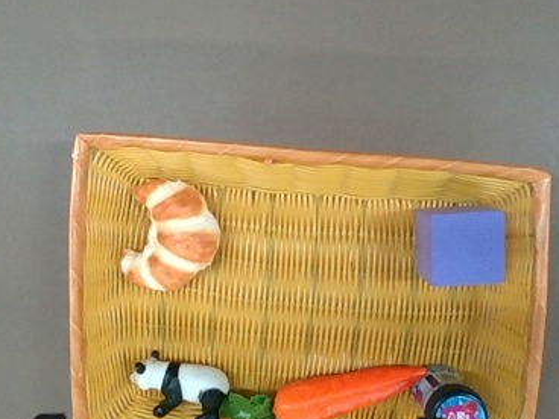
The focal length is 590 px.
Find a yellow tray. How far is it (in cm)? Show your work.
Position in the image: (312, 158)
Opposite edges: (70, 296), (544, 333)
Size in the image = sqrt((544 - 70)^2 + (333 - 296)^2) = 475 px
True size: about 39.8 cm
Distance = focal length * true size / size in the image = 590 * 39.8 / 475 = 49.4 cm
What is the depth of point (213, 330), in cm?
55.6
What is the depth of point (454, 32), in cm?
53.1
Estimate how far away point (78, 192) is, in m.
0.491
